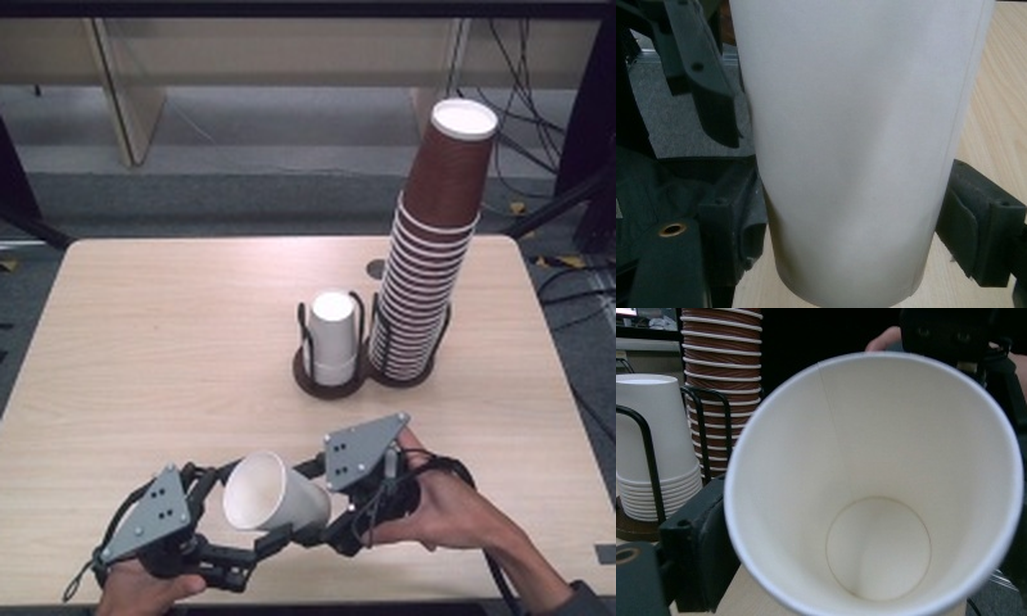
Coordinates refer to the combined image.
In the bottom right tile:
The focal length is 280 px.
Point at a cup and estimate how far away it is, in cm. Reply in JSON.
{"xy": [870, 487], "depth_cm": 11.9}
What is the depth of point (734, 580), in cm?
23.6
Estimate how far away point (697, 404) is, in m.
0.282
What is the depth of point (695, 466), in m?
0.292
